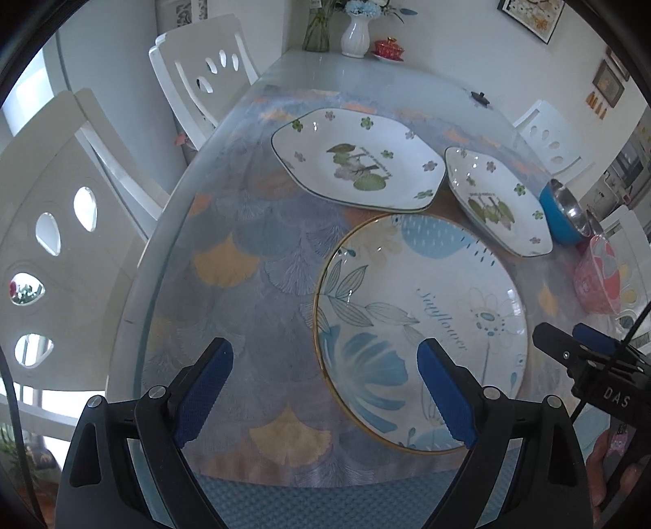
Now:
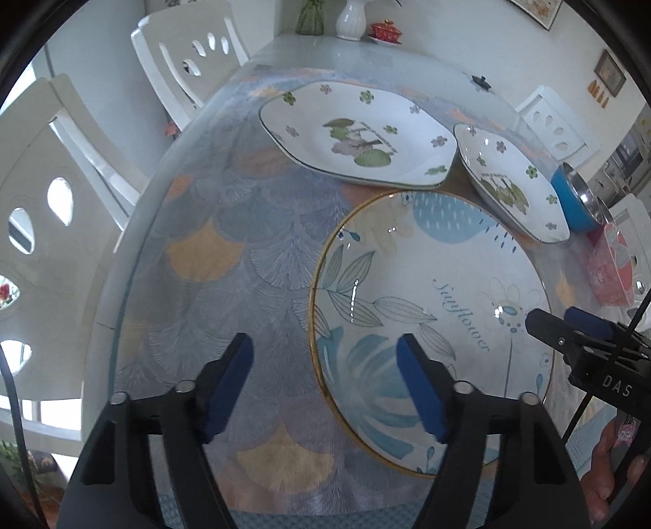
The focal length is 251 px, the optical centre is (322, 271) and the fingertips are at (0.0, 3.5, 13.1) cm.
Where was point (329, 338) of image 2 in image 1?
[329, 333]
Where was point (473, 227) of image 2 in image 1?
[455, 244]
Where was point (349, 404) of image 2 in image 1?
[345, 389]
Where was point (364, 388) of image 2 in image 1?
[356, 375]
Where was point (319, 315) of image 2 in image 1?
[321, 314]
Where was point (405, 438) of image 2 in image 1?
[390, 419]
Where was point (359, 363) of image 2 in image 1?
[353, 355]
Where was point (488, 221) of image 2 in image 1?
[469, 238]
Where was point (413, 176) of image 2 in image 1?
[403, 200]
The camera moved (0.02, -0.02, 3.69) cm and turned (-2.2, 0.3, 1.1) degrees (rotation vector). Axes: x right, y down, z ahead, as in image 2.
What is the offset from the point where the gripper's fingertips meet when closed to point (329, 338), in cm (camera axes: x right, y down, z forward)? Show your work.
Match in image 1: (329, 333)
Lens distortion: small
With the camera's turn undone = (329, 333) rotated by (2.2, -0.3, -1.1) degrees = (329, 323)
Disparity in y = 323 - 338 = -15 px
Pixels from centre = 323 - 271 = 52 px
Depth = (focal length * move down - pixels from centre * move ahead) / disparity = (251 * (-0.02) - 52 * 3.69) / (-15) = (-5.02 - 191.88) / (-15) = -196.9 / (-15) = 13.1 cm
Right of the camera = (x - centre x) * depth / focal length = (329 - 322) * 13.1 / 251 = 0.4 cm
Down from the camera = (y - centre y) * depth / focal length = (338 - 271) * 13.1 / 251 = 3.5 cm
Offset = (right, down, depth) - fingertips = (0.4, 3.5, 13.1) - (0.0, 3.5, 13.1) = (0.4, 0.0, 0.0) cm
Between the fingers? yes
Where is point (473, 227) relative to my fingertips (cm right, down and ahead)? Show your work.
Match in image 1: (455, 244)
Lens distortion: too large to triangulate
Depth by eye ≈ 18.3 cm
Right of the camera ≈ 12.8 cm
Down from the camera ≈ -3.7 cm
Offset = (right, down, depth) - fingertips = (12.8, -3.7, 18.3) - (0.0, 3.5, 13.1) = (12.8, -7.2, 5.2) cm
Between the fingers? no
